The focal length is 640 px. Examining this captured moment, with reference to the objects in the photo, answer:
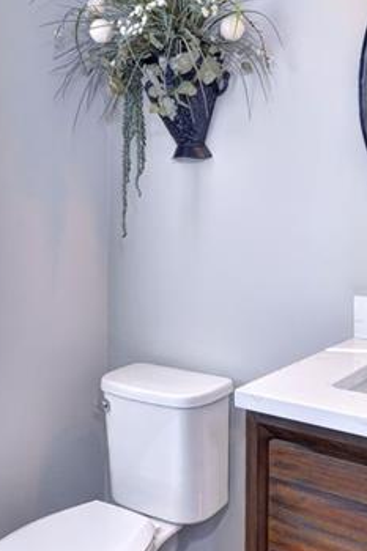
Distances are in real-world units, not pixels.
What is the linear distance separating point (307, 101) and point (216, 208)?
0.43 metres

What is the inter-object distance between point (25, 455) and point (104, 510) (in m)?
0.38

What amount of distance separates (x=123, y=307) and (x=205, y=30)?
96 centimetres

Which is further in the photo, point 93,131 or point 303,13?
point 93,131

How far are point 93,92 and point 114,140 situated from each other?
18 cm

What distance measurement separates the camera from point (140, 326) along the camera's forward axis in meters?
2.15

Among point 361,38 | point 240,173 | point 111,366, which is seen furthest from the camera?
point 111,366

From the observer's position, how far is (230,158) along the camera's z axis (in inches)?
73.1

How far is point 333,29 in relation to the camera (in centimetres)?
160

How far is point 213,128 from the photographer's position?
6.17ft

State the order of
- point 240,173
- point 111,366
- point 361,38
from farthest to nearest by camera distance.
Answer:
point 111,366 > point 240,173 > point 361,38

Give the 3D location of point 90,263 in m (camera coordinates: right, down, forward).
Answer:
(-0.30, -0.05, 2.16)

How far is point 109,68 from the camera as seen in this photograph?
1836 mm

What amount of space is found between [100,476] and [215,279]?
0.82 m

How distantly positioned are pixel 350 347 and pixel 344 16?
2.78ft

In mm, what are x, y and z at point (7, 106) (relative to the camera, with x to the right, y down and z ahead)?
(-507, -492, 1828)

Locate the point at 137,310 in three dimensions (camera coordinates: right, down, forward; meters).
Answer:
(-0.15, 0.11, 2.16)

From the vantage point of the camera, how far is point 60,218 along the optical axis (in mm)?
2028

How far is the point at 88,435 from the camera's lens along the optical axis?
7.26 feet

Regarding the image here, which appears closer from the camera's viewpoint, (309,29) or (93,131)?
(309,29)

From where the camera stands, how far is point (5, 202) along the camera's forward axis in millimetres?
1858

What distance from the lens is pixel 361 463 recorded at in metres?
1.17
